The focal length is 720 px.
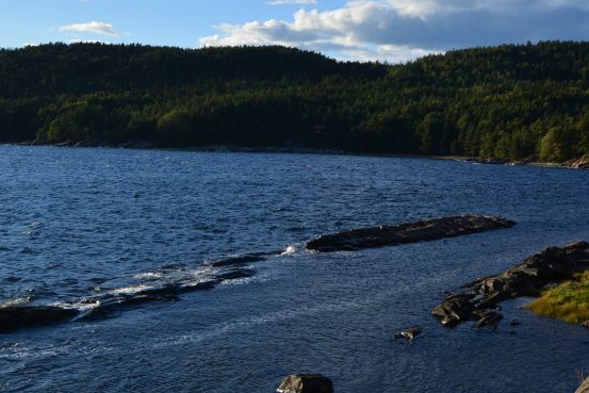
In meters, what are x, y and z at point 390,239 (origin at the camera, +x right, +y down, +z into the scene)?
(9.34, 4.13, 69.64)

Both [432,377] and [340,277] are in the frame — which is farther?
[340,277]

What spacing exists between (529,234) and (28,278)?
48.9m

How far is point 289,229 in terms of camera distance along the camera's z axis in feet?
251

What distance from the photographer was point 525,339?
36793 millimetres

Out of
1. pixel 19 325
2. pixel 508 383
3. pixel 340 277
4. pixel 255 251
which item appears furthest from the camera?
pixel 255 251

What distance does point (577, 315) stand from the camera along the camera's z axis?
40315 mm

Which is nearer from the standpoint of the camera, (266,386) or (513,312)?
(266,386)

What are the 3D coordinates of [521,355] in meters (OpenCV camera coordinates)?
(10.88, 7.61, 34.10)

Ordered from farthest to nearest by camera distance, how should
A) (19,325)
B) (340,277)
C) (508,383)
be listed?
(340,277)
(19,325)
(508,383)

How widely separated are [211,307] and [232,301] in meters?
1.80

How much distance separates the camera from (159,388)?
100ft

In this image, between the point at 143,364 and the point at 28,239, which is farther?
the point at 28,239

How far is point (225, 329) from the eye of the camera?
39.0 m

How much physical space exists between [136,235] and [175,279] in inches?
831

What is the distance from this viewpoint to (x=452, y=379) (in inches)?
1218

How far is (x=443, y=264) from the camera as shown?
2304 inches

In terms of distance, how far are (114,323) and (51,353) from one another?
548 cm

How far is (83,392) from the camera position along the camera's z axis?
30.2 meters

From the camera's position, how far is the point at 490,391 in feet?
96.3

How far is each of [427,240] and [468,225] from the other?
9.38 m

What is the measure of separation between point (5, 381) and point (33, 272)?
23863mm

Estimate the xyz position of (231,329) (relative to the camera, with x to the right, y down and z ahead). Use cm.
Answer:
(-334, 714, 3900)
